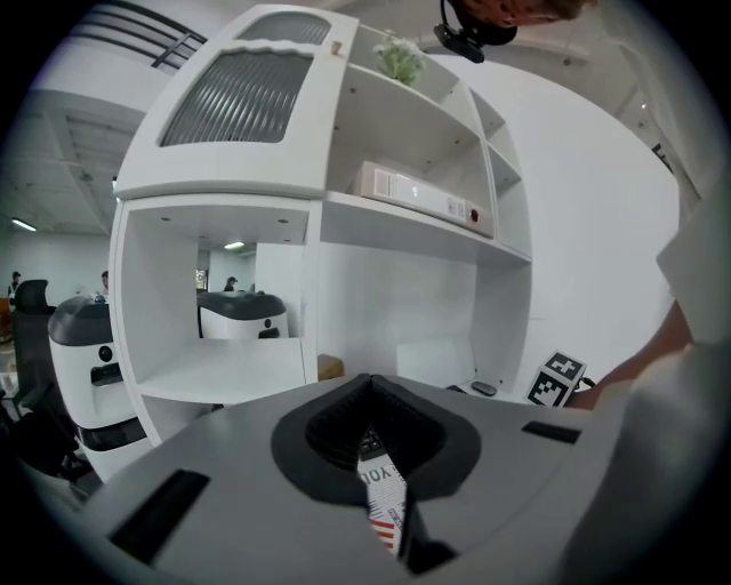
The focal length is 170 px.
[request] Please identify which of point 507,202 and point 353,181 is nearest the camera.
Options: point 353,181 | point 507,202
[reply] point 353,181
[request] Which sits further from the lens, point 294,283 or point 440,249?
Options: point 440,249 | point 294,283
[reply] point 294,283
[request] Order point 376,313 and point 391,151 by distance to the camera: which is closest?
Options: point 376,313 | point 391,151
[reply] point 391,151
[request] How much distance lies between point 353,181 and point 294,283, point to point?
Options: 114.3 centimeters | 60.3 centimeters | 16.8 centimeters | 31.8 centimeters
[reply] 114.3 centimeters
[request] I'd like to know the distance between point 440,249 and point 391,151.
Options: 34.5 centimeters | 19.0 centimeters
[reply] 34.5 centimeters
[request] In this picture, how far from the camera is point 483,394?
Options: 51.6 centimeters | 74.2 centimeters | 106.7 centimeters
[reply] 51.6 centimeters
